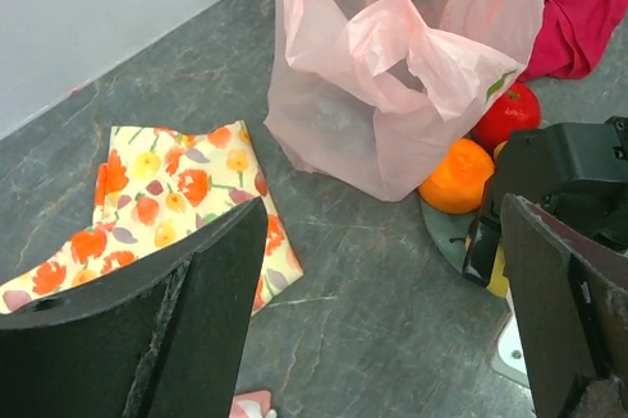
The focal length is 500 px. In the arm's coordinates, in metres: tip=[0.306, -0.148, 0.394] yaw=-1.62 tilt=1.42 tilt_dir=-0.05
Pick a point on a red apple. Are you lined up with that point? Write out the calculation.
Red apple: pixel (510, 113)
Going straight down, the gripper lands at: (385, 369)
Error right in the picture: about 0.131 m
Error up in the picture: about 0.240 m
Picture right, in the arm's axes = (cos(yaw), sin(yaw)) = (cos(-1.62), sin(-1.62)) = (-0.049, -0.999)
Picture up, in the arm's axes = (-sin(yaw), cos(yaw)) = (0.999, -0.049)
Move = error right * picture right + error up * picture up = 0.131 * (-0.049, -0.999) + 0.240 * (0.999, -0.049) = (0.233, -0.143) m
Target = tip + move = (0.306, -0.148) + (0.233, -0.143) = (0.539, -0.291) m
Distance to move = sqrt(0.233^2 + (-0.143)^2) = 0.273 m
Lined up (within 0.02 m)? 0.273 >= 0.02, so no
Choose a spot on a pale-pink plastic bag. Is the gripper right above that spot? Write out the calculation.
Pale-pink plastic bag: pixel (393, 31)
Going straight down, the gripper lands at: (385, 369)
Error right in the picture: about 0.006 m
Error up in the picture: about 0.189 m
Picture right, in the arm's axes = (cos(yaw), sin(yaw)) = (cos(-1.62), sin(-1.62)) = (-0.049, -0.999)
Picture up, in the arm's axes = (-sin(yaw), cos(yaw)) = (0.999, -0.049)
Move = error right * picture right + error up * picture up = 0.006 * (-0.049, -0.999) + 0.189 * (0.999, -0.049) = (0.189, -0.015) m
Target = tip + move = (0.306, -0.148) + (0.189, -0.015) = (0.495, -0.163) m
Distance to move = sqrt(0.189^2 + (-0.015)^2) = 0.190 m
Lined up (within 0.02 m)? 0.190 >= 0.02, so no
